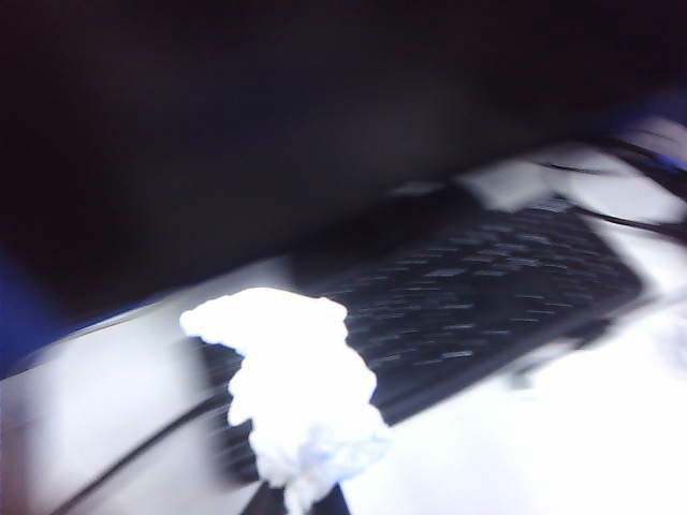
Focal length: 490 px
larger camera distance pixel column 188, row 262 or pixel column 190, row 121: Pixel column 188, row 262.
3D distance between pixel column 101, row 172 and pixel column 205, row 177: 0.07 metres.
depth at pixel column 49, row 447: 0.46 metres.
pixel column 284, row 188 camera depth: 0.38 metres.
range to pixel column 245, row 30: 0.29 metres.
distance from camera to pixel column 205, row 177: 0.34 metres.
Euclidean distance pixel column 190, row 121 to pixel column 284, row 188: 0.09 metres.
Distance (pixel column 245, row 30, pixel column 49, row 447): 0.42 metres.
